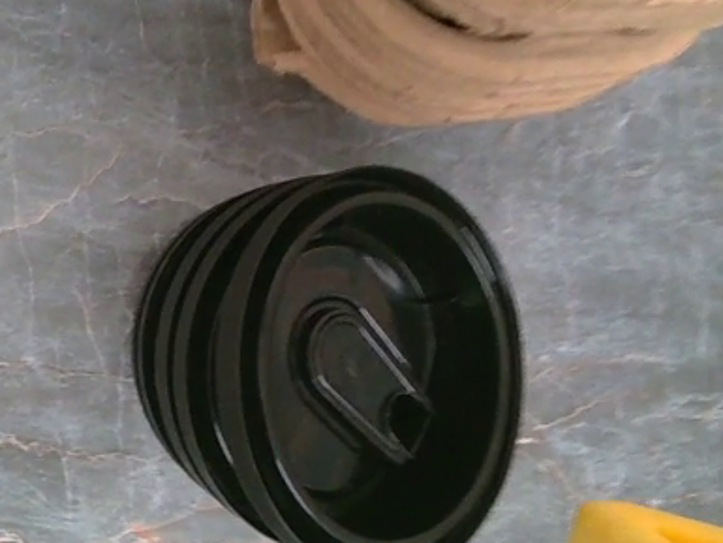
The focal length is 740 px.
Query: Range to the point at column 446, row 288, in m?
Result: 0.198 metres
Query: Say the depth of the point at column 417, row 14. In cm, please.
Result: 14.8 centimetres
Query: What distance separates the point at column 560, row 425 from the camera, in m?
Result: 0.267 metres
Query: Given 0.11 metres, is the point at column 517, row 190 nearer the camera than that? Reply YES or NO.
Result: NO
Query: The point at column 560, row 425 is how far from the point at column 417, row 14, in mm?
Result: 168 millimetres
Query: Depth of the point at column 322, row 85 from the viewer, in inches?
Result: 7.1 inches
